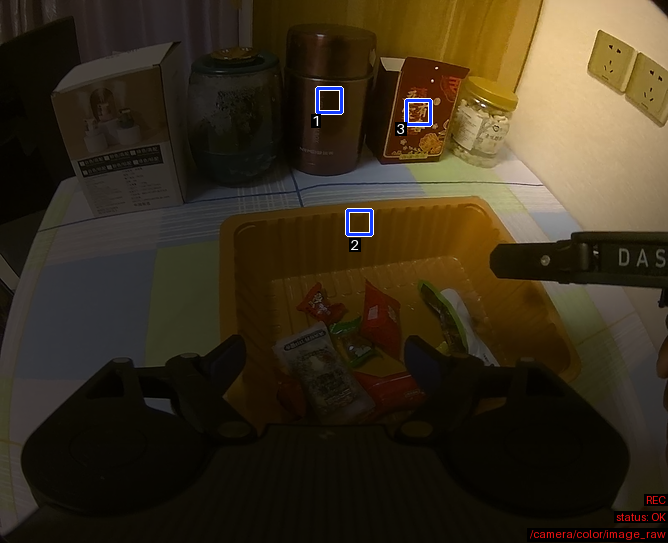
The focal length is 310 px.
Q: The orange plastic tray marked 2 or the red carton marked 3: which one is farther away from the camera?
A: The red carton.
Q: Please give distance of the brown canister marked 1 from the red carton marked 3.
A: 131mm.
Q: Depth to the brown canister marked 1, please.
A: 334mm.
